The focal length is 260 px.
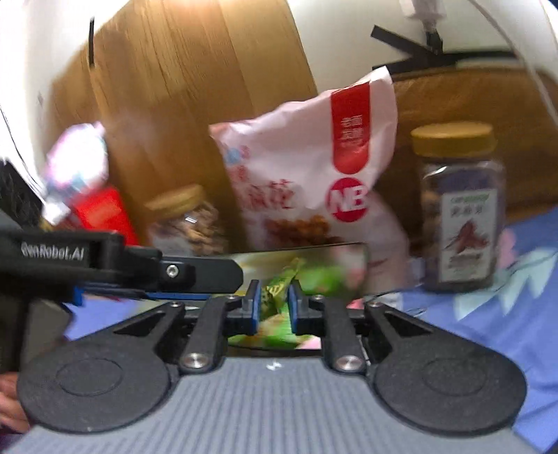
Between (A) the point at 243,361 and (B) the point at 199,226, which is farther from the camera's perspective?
(B) the point at 199,226

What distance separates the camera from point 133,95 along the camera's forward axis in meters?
0.371

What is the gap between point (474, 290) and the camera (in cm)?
19.7

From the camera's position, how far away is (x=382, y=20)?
223mm

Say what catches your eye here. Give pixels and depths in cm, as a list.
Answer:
- plush toy [77, 164]: 35.4 cm
- red box [104, 209]: 40.6 cm

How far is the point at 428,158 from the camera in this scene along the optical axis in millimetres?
200

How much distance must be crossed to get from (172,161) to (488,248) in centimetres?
45.9

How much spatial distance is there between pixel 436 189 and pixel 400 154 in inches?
2.41

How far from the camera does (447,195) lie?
0.195 metres

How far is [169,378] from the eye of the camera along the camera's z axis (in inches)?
1.90

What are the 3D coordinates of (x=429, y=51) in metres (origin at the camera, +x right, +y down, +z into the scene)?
(0.189, -0.208, 0.218)

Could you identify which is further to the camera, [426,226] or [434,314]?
[426,226]

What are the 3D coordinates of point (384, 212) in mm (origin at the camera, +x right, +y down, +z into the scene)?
(109, -11, 239)

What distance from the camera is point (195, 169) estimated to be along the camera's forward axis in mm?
400

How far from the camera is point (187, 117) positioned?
14.22 inches

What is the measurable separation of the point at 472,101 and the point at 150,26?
480 mm

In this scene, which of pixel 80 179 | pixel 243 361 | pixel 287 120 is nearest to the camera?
pixel 243 361

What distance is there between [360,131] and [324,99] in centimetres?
5.0
